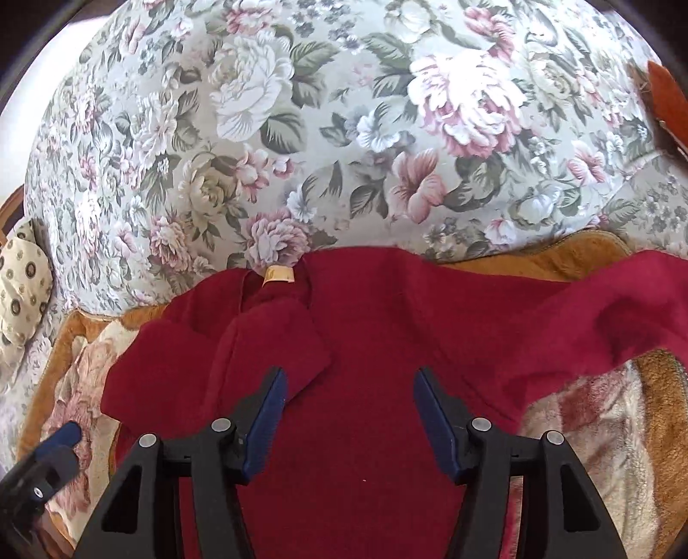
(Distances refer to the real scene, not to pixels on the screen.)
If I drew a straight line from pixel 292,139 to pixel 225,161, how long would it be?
About 3 inches, straight-line.
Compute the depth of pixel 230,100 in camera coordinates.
Estimated at 8 inches.
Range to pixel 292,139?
Its depth is about 8 inches.
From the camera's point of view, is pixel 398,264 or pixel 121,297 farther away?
That would be pixel 121,297.
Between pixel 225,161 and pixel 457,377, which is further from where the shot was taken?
It would be pixel 225,161.
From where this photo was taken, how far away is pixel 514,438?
The camera is 3 inches from pixel 514,438.
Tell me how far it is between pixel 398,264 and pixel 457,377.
Roughly 5 inches.
